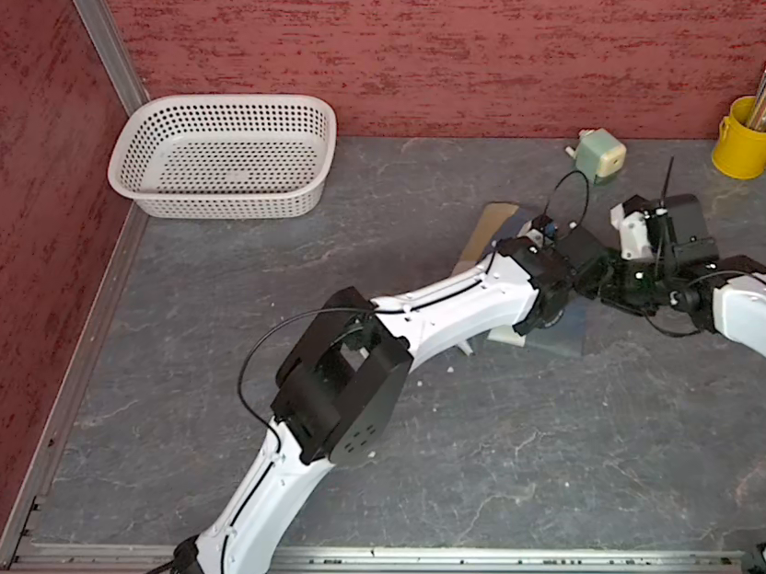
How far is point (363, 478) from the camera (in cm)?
85.6
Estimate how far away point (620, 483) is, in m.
0.86
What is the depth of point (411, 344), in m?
0.56
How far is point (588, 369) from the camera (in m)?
0.96
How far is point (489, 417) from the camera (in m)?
0.91
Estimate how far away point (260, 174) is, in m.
1.18
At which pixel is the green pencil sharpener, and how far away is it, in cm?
(597, 155), 112.6 cm
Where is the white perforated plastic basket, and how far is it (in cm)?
(258, 153), 121.1 cm
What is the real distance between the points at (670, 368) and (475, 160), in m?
0.49
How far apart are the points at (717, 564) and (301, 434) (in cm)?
57.0
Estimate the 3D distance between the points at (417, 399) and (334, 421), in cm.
39.1
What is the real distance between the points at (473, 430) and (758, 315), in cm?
43.1
